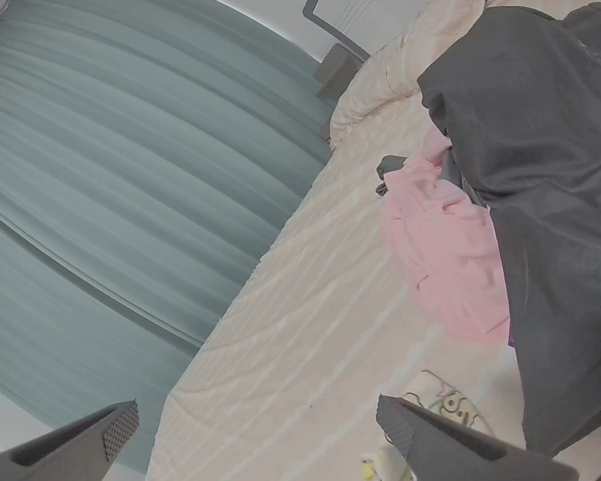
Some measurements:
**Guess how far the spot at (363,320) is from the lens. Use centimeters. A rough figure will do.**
34

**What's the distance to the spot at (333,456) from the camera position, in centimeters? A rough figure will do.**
22

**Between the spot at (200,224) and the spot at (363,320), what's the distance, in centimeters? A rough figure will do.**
110

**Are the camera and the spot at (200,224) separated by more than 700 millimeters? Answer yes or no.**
yes

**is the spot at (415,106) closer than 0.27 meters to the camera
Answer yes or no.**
no

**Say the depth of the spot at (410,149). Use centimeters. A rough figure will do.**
49

